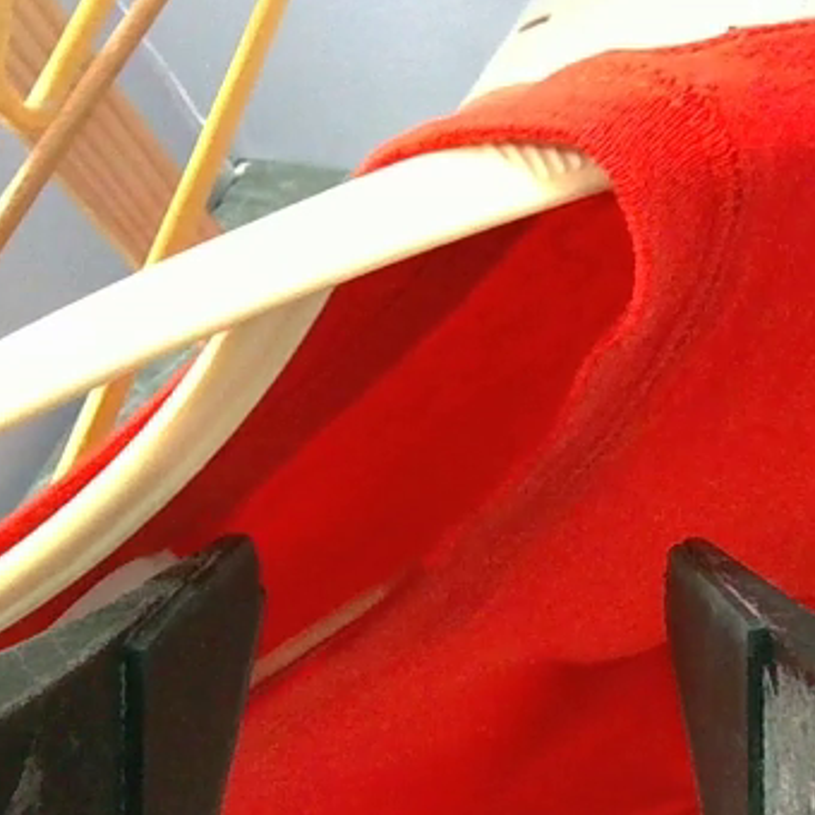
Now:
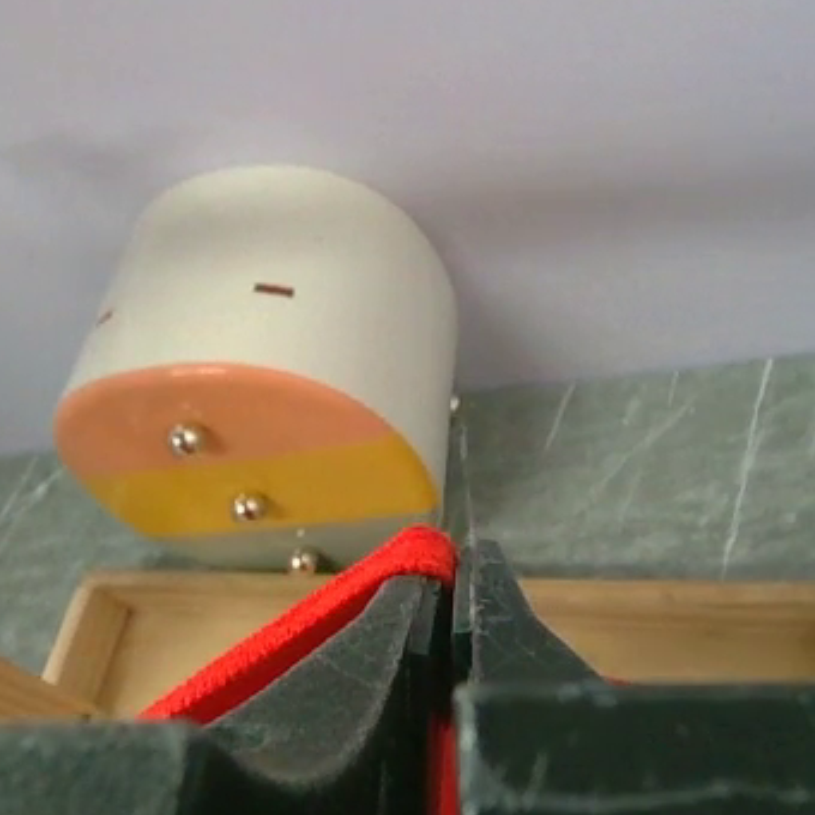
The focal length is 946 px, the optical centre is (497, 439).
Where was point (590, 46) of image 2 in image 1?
out of view
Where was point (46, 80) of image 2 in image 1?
out of view
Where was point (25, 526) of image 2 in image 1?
hidden
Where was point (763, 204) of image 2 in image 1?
out of view
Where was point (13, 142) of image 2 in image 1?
out of view
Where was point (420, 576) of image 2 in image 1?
on the gripper
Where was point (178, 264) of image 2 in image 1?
out of view
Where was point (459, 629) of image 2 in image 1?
on the gripper
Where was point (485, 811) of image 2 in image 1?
on the gripper
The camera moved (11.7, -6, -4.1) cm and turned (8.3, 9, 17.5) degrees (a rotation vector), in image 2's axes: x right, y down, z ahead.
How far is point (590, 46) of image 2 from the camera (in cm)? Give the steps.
Same point in image 1: out of view, so can't triangulate
Depth by eye ~ 49.9 cm
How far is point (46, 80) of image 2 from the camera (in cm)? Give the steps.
Same point in image 1: out of view, so can't triangulate
Depth by eye ~ 54.8 cm
